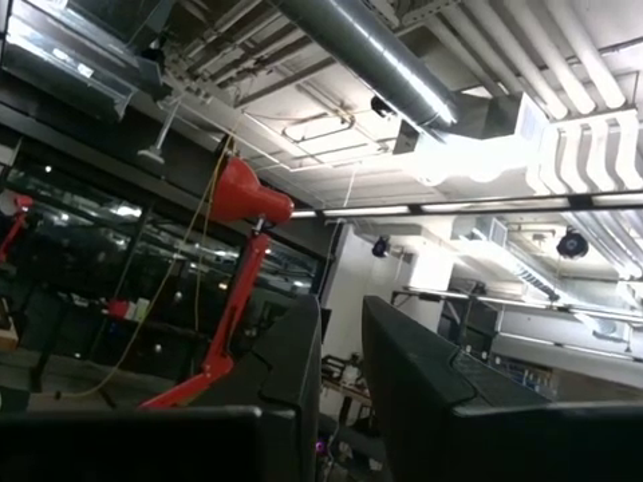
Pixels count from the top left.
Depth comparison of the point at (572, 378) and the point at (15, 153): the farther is the point at (572, 378).
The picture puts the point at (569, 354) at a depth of 16.8 ft.
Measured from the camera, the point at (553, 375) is 16.9 ft away.
